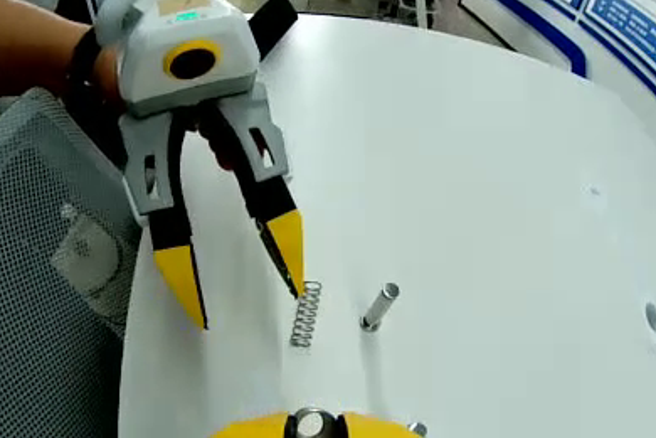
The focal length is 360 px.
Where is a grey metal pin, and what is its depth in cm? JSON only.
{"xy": [372, 319], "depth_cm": 25.6}
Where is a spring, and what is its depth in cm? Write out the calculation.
Position in the image: (313, 290)
Opposite edges: (299, 345), (312, 282)
Size in the image = √((312 − 299)² + (345 − 282)²) = 64 px
Real size ≈ 5.1 cm
Distance from the camera = focal length × real size ÷ size in the image = 360 × 5.1 ÷ 64 = 28.7 cm
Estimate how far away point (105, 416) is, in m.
0.223
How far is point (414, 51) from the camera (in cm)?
56.7
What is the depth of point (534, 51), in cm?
227.9
